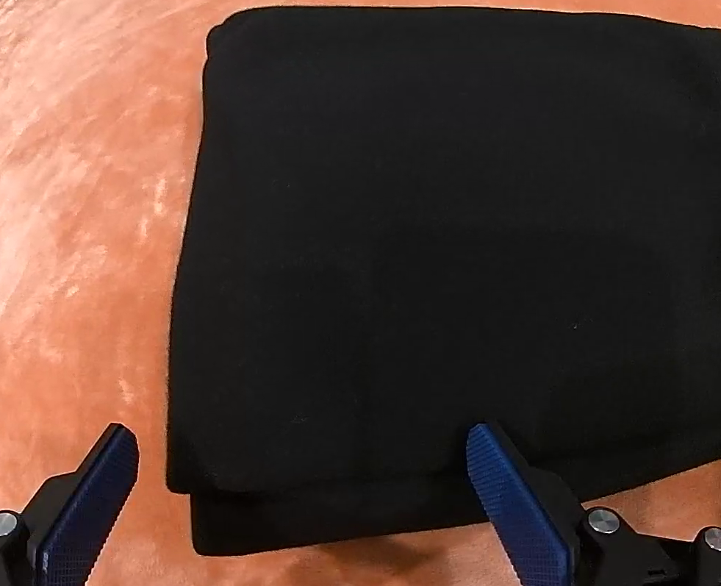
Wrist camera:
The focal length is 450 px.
farthest of the orange plush cover seen at (66, 225) and the black pants seen at (507, 254) = the orange plush cover
line length the orange plush cover seen at (66, 225) to the black pants seen at (507, 254) = 22.4 cm
camera-to-point at (427, 321) distance = 13.6 cm
the point at (392, 234) depth from viewpoint = 14.6 cm
farther of the point at (432, 201) and the point at (603, 419) = the point at (432, 201)
direct distance the point at (427, 321)–the point at (226, 331) = 6.4 cm
